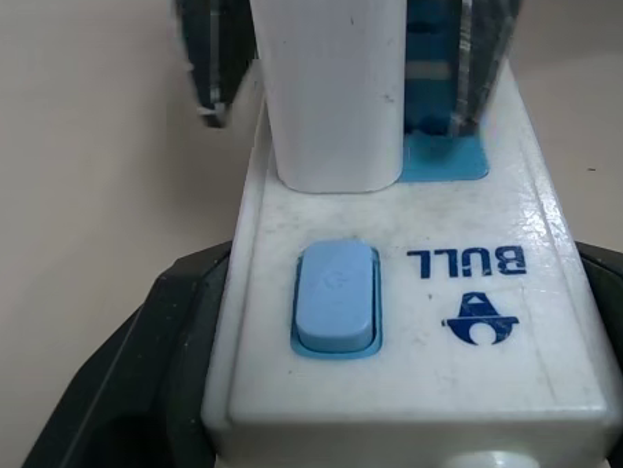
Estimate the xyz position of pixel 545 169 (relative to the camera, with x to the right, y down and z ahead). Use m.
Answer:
(0.043, -0.012, 0.096)

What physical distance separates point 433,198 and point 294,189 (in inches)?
0.96

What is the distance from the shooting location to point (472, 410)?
0.07m

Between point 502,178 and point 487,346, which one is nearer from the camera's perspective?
point 487,346

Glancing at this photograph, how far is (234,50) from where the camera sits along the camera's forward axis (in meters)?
0.09

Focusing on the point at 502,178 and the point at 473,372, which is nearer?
the point at 473,372

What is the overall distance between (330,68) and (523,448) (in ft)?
0.19

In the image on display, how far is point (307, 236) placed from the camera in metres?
0.09

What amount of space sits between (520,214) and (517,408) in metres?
0.04

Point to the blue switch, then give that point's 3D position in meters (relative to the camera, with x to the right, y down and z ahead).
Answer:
(333, 296), at (0.003, 0.009, 0.078)

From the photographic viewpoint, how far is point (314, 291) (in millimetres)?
79

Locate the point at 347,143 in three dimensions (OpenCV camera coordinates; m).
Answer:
(0.006, -0.015, 0.088)

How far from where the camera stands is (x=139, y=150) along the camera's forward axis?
152mm

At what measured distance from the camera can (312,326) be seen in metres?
0.07

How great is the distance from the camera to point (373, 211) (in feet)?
0.30

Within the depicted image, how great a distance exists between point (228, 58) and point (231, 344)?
0.05 meters

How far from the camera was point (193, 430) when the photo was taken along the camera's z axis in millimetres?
70

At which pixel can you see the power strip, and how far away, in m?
(410, 339), 0.077 m
